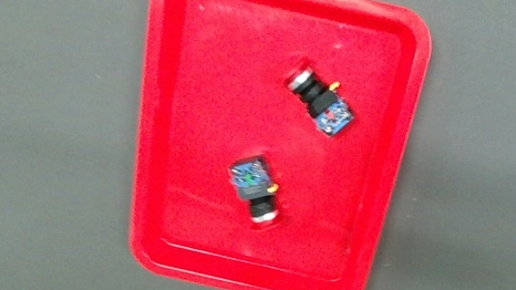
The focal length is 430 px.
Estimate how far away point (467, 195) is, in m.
0.466
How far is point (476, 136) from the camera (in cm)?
44.6
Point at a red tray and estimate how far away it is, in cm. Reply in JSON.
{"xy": [229, 32], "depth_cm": 42.6}
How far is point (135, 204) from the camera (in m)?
0.461
